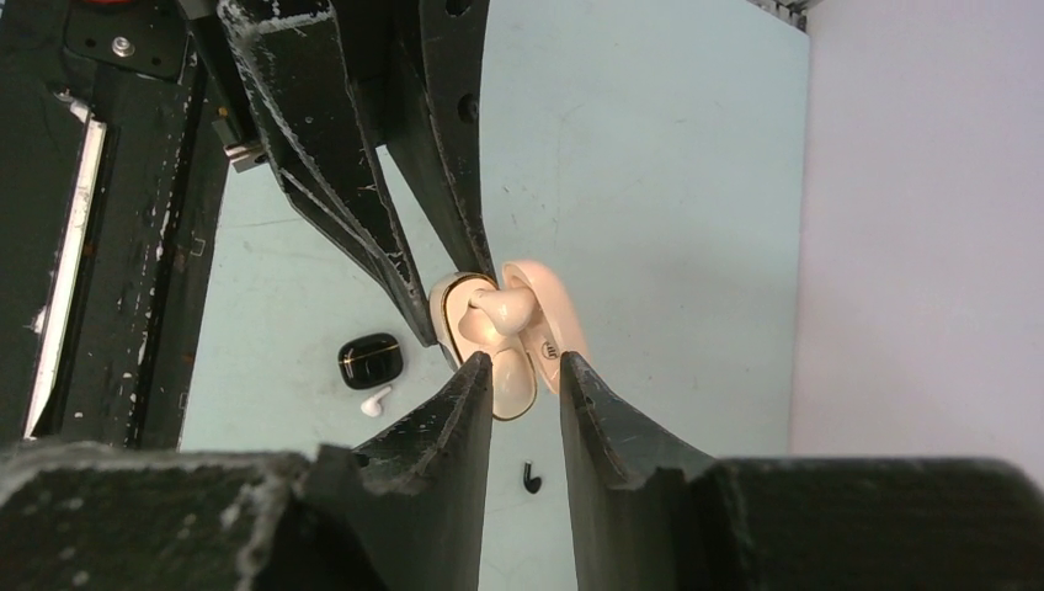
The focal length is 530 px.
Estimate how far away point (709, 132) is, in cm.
67.8
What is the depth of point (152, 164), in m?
0.407
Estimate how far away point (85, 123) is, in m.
0.388
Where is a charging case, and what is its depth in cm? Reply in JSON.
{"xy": [523, 353], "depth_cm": 17.9}
